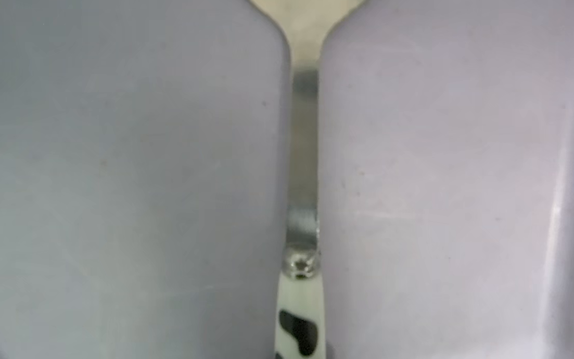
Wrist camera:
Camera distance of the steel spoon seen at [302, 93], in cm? 7cm.
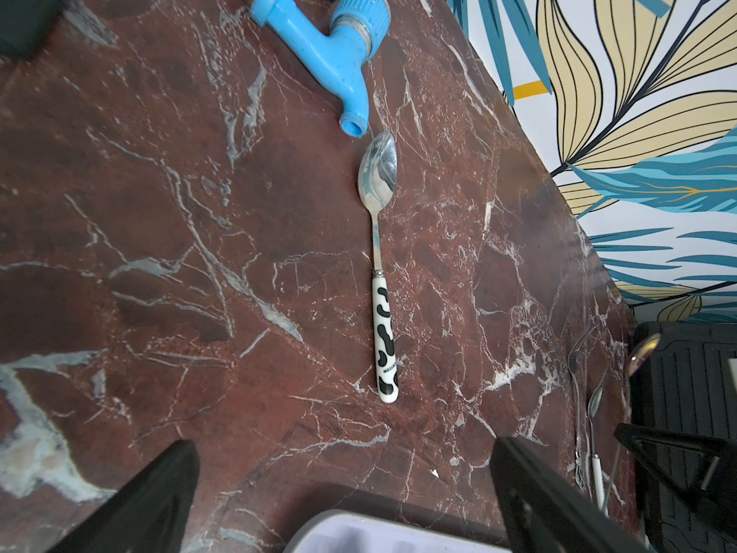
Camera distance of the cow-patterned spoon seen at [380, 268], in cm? 23cm.
